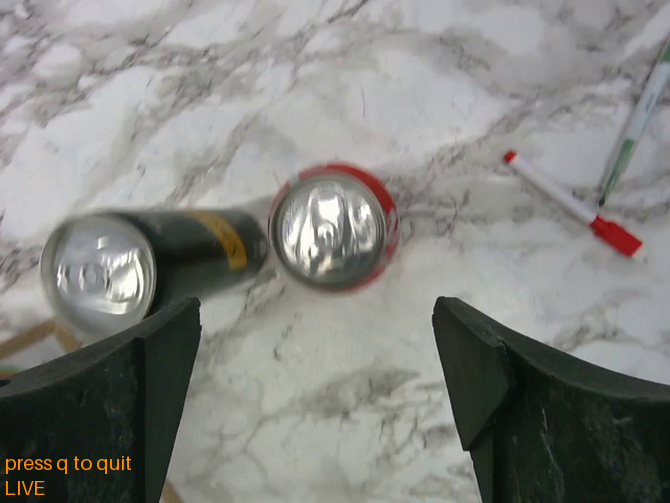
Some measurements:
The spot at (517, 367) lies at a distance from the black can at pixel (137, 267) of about 14.5 centimeters.
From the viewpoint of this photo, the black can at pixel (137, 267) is 16.7 centimeters away.
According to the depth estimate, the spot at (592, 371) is 8.2 centimeters from the camera.
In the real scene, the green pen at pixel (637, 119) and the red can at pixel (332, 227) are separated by 22.0 centimeters, point to point.
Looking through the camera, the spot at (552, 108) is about 27.2 centimeters away.
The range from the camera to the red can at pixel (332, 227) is 18.4 centimeters.
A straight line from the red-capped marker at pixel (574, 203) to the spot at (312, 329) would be 20.3 centimeters long.
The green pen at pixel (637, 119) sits 26.0 centimeters from the camera.
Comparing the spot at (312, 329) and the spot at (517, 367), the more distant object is the spot at (312, 329).
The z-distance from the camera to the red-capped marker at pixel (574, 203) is 27.1 centimeters.
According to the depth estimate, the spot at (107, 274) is 16.8 centimeters from the camera.
